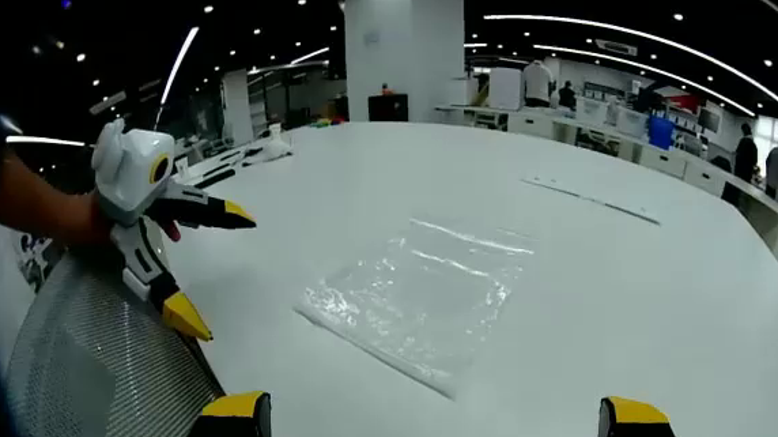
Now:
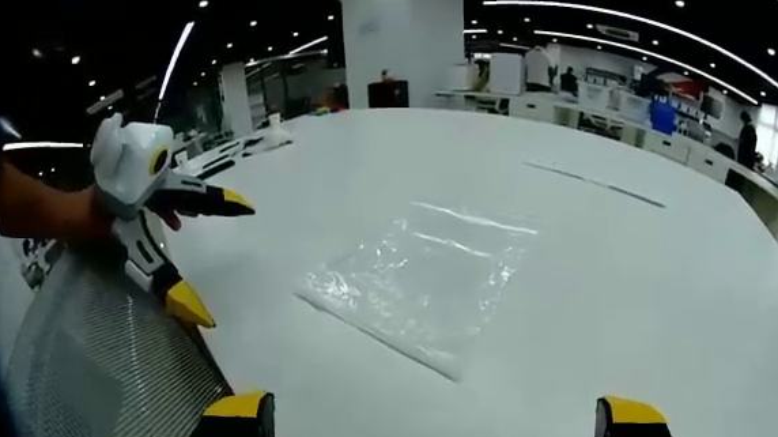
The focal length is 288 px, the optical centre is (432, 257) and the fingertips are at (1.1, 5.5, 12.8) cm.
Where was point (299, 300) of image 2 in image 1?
[298, 315]
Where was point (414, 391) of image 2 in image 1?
[411, 409]
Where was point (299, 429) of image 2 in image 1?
out of view
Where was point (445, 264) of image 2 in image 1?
[443, 283]
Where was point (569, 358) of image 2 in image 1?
[565, 376]
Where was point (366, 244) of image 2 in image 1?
[365, 261]
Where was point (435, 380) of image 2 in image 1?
[433, 398]
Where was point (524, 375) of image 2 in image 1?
[520, 393]
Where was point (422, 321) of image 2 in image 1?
[420, 340]
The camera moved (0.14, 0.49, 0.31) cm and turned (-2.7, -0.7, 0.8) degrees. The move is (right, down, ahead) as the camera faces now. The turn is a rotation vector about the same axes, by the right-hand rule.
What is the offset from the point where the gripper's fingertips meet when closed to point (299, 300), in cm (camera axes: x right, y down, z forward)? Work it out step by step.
Match in image 1: (298, 315)
Lens distortion: small
With the camera's turn undone = (298, 315) rotated by (2.7, 0.7, -0.8) degrees = (304, 303)
Parallax in x = 304 − 299 = 5 px, too small to triangulate
Depth ≈ 24.0 cm
Right of the camera ≈ -12.0 cm
Down from the camera ≈ 3.9 cm
Offset = (right, down, depth) − fingertips = (-12.0, 3.9, 24.0) − (1.1, 5.5, 12.8) = (-13.1, -1.6, 11.2) cm
Between the fingers? no
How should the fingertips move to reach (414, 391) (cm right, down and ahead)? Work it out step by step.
Match in image 1: (411, 409)
Lens distortion: too large to triangulate
Depth ≈ 17.2 cm
Right of the camera ≈ -1.2 cm
Down from the camera ≈ 8.6 cm
Offset = (right, down, depth) − fingertips = (-1.2, 8.6, 17.2) − (1.1, 5.5, 12.8) = (-2.3, 3.1, 4.4) cm
Between the fingers? no
